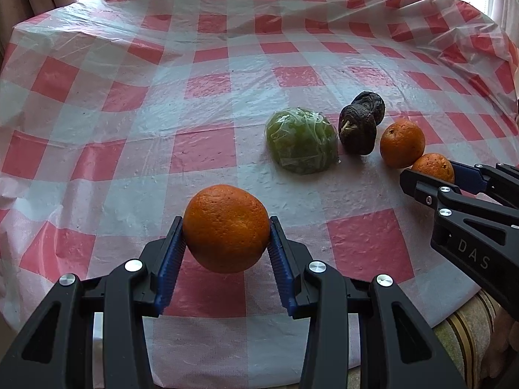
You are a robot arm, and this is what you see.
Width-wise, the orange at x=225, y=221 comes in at 4.0 cm.
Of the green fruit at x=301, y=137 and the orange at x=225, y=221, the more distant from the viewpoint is the green fruit.
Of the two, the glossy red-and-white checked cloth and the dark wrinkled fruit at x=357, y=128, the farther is the glossy red-and-white checked cloth.
